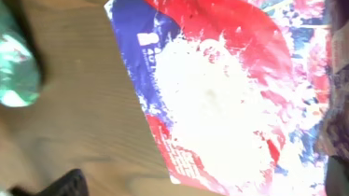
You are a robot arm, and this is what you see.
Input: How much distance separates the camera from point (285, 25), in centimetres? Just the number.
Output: 10.8
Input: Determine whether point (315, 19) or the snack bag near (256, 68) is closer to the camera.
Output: point (315, 19)
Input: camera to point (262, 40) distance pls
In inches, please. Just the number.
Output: 4.6
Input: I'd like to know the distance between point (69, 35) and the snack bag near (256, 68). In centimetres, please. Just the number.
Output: 22.3
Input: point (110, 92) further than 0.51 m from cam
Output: no
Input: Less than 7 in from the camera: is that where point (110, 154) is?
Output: no
